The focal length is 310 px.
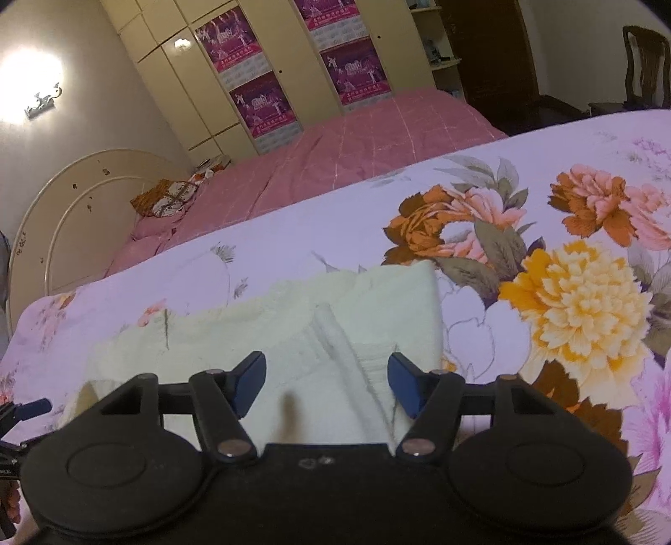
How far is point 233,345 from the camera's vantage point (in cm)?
24.9

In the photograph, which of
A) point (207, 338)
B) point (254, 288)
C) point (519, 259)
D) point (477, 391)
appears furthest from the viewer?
point (254, 288)

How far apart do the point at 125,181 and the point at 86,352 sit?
1745 mm

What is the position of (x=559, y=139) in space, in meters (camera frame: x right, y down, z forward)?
(0.277, -0.179, 0.272)

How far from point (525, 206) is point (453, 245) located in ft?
0.267

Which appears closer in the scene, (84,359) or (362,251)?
(362,251)

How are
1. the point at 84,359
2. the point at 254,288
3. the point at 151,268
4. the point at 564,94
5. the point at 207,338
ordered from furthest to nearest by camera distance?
the point at 564,94 → the point at 151,268 → the point at 84,359 → the point at 254,288 → the point at 207,338

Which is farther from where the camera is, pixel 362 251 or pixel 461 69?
pixel 461 69

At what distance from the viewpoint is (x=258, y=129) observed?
2228 millimetres

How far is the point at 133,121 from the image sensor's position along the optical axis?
1.757m

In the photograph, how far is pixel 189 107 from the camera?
2.063m

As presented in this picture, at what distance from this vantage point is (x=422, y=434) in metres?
0.062

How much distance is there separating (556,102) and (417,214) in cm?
315.3

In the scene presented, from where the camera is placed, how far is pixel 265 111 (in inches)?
83.64

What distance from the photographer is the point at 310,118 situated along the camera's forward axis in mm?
2166

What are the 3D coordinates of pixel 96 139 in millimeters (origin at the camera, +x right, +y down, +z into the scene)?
(-1507, -951, 1436)

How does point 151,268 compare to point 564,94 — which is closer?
point 151,268

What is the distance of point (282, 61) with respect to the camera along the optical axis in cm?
184.5

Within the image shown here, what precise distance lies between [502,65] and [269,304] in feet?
10.344

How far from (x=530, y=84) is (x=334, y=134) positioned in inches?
92.29

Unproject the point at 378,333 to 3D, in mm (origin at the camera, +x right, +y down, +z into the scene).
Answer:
(30, 29, 193)

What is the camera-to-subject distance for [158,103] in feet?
6.563

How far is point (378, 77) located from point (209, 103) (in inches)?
52.23
